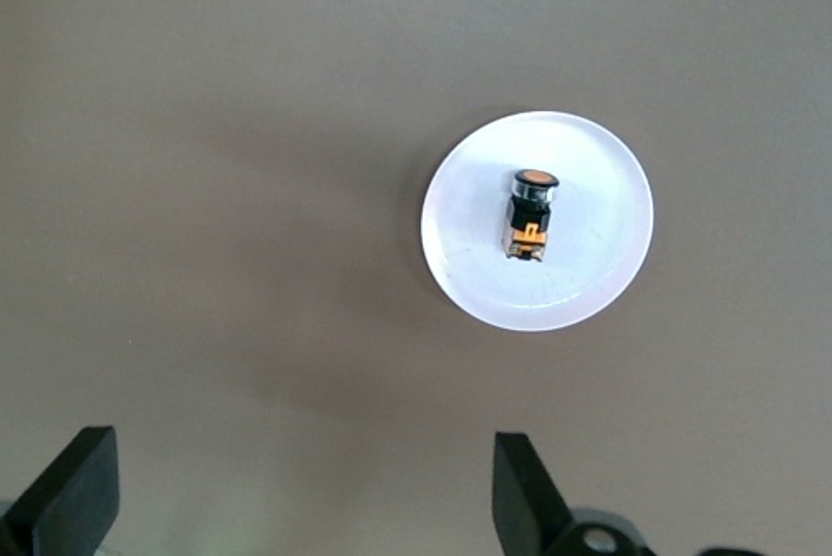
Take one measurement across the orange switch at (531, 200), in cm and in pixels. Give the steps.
True size ≈ 7.0 cm
Edges: (520, 257), (538, 169)
Size in the image = √((538 - 520)² + (257 - 169)²) = 90 px
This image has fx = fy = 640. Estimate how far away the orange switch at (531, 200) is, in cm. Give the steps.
Depth = focal length · true size / size in the image = 640 · 7.0 / 90 = 49.8 cm
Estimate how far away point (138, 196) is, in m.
0.55
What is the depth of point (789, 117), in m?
0.50
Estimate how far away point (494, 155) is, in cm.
52.1
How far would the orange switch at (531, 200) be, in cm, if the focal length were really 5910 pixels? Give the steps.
Depth = focal length · true size / size in the image = 5910 · 7.0 / 90 = 459.7 cm
